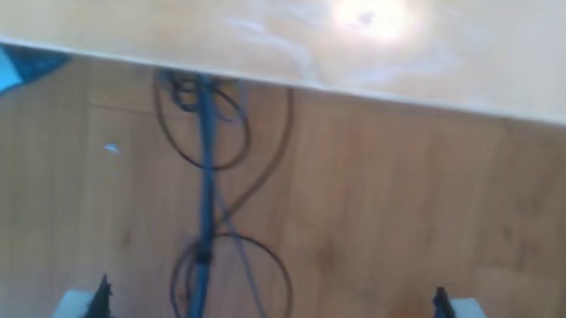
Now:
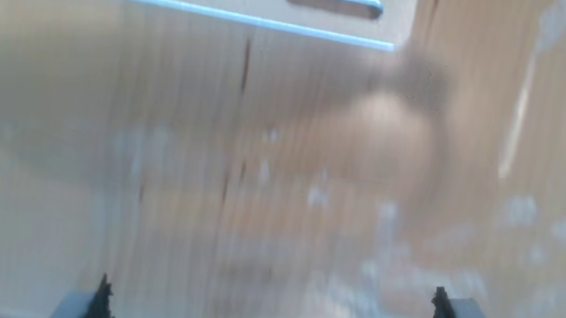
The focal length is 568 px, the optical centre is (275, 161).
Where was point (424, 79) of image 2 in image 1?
out of view
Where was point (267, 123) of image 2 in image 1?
out of view
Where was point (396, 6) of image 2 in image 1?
out of view
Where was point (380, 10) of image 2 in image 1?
out of view
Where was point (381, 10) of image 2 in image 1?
out of view
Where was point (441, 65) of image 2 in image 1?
out of view
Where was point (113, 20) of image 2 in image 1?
out of view
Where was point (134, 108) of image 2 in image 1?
out of view
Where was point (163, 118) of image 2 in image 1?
out of view
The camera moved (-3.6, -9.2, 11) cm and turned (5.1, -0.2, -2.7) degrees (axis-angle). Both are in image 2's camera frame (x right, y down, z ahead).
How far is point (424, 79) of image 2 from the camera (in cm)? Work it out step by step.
Match in image 1: out of view, so can't triangulate
Estimated depth ≈ 19.1 cm
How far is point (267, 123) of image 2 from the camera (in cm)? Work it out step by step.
Match in image 1: out of view, so can't triangulate
Estimated depth ≈ 19.1 cm
